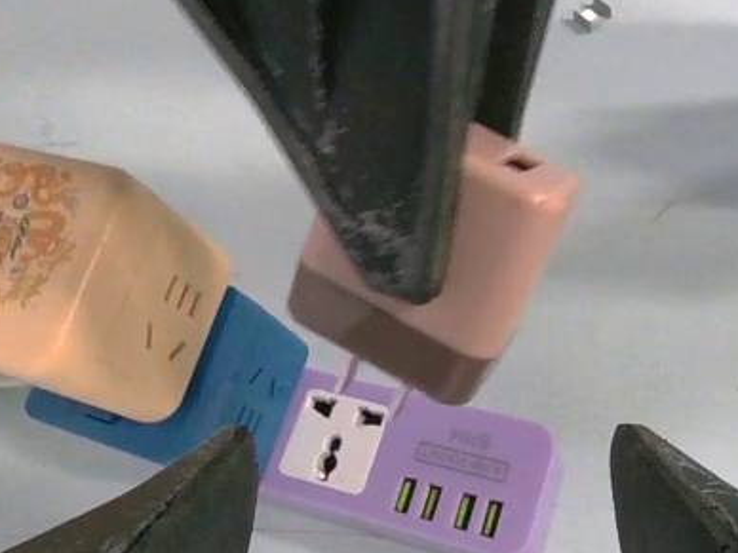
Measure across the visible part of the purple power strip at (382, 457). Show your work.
Real span ≈ 10.1 cm
Edge pixels: (283, 429), (552, 506)
Span in pixels = sqrt((552 - 283)^2 + (506 - 429)^2) = 280 px
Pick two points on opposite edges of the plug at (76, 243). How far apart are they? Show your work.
Real span ≈ 5.5 cm
Edge pixels: (30, 381), (102, 167)
Span in pixels = sqrt((102 - 30)^2 + (381 - 167)^2) = 226 px
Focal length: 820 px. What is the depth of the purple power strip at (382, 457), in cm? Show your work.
Depth = focal length * real span / span in pixels = 820 * 10.1 / 280 = 29.6 cm
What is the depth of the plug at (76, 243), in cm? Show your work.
Depth = focal length * real span / span in pixels = 820 * 5.5 / 226 = 20.0 cm
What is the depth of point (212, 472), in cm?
12.1
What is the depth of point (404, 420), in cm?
29.3
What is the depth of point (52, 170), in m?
0.204
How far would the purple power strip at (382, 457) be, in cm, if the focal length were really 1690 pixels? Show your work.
Depth = focal length * real span / span in pixels = 1690 * 10.1 / 280 = 61.0 cm
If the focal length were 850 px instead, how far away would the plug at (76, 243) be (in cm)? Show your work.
Depth = focal length * real span / span in pixels = 850 * 5.5 / 226 = 20.7 cm
